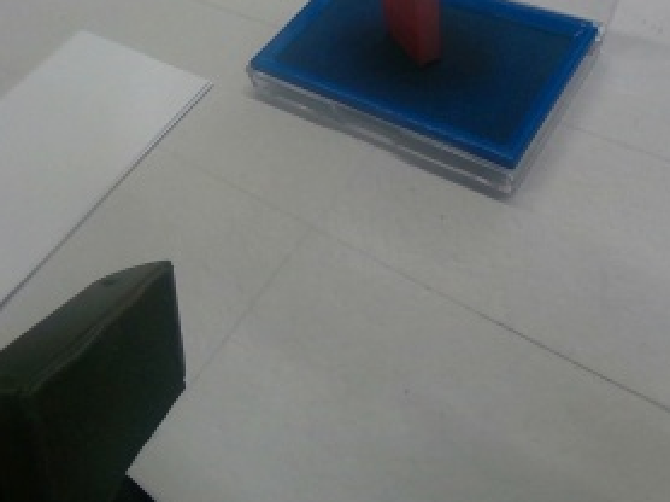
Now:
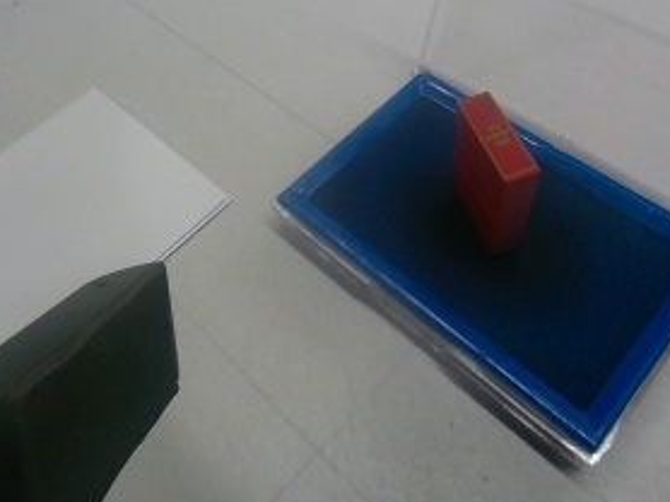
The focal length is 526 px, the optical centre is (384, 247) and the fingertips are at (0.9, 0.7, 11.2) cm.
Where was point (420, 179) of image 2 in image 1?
[359, 30]
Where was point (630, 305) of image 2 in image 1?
[527, 76]
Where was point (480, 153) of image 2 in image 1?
out of view
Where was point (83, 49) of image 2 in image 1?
[64, 6]
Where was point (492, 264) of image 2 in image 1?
[423, 73]
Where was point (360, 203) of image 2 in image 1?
[315, 55]
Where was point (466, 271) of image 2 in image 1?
[403, 79]
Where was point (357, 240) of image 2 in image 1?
[317, 77]
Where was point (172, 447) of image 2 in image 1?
[197, 249]
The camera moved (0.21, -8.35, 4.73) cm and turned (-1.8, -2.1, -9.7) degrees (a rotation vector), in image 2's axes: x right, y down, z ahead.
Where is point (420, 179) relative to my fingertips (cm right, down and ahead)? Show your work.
Match in image 1: (359, 30)
Lens distortion: small
Without the rotation = (359, 30) rotated by (1.8, 2.1, 9.7) degrees = (417, 11)
Disparity in y = 11 − 179 = -168 px
Pixels from centre = 11 − 247 = -236 px
Depth = (focal length × move down − pixels from centre × move ahead) / disparity = (526 × (-8.35) − (-236) × 4.73) / (-168) = (-4392.1 − (-1116.28)) / (-168) = -3275.82 / (-168) = 19.5 cm
Right of the camera = (x − centre x) × depth / focal length = (420 − 384) × 19.5 / 526 = 1.3 cm
Down from the camera = (y − centre y) × depth / focal length = (179 − 247) × 19.5 / 526 = -2.5 cm
From the fingertips = (right, down, depth) − fingertips = (1.3, -2.5, 19.5) − (0.9, 0.7, 11.2) = (0.4, -3.2, 8.3) cm
Would closing now pinch that exact spot? no
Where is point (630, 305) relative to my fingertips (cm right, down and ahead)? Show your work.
Match in image 1: (527, 76)
Lens distortion: small
Without the rotation = (527, 76) rotated by (1.8, 2.1, 9.7) degrees = (578, 84)
Disparity in y = 84 − 305 = -221 px
Pixels from centre = 84 − 247 = -163 px
Depth = (focal length × move down − pixels from centre × move ahead) / disparity = (526 × (-8.35) − (-163) × 4.73) / (-221) = (-4392.1 − (-770.99)) / (-221) = -3621.11 / (-221) = 16.4 cm
Right of the camera = (x − centre x) × depth / focal length = (630 − 384) × 16.4 / 526 = 7.7 cm
Down from the camera = (y − centre y) × depth / focal length = (305 − 247) × 16.4 / 526 = 1.8 cm
From the fingertips = (right, down, depth) − fingertips = (7.7, 1.8, 16.4) − (0.9, 0.7, 11.2) = (6.8, 1.1, 5.2) cm
Would closing now pinch that exact spot? no
